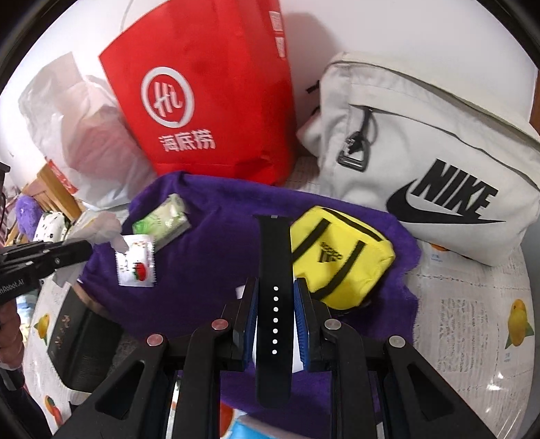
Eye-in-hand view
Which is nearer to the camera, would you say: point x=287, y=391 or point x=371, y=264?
point x=287, y=391
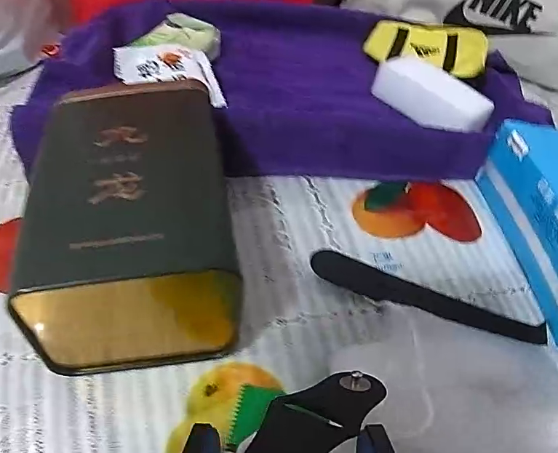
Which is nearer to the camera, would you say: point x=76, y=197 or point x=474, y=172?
point x=76, y=197
